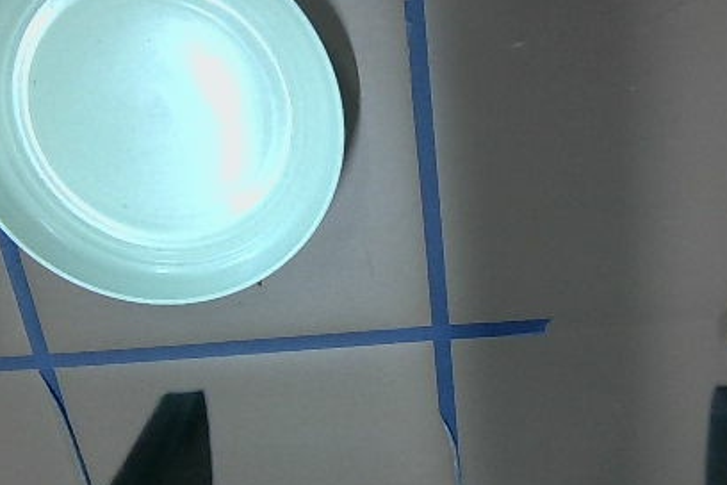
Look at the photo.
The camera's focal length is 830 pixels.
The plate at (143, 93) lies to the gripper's left.
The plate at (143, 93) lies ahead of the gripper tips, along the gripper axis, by 27.4 centimetres.
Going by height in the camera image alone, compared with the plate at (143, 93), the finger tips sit lower.
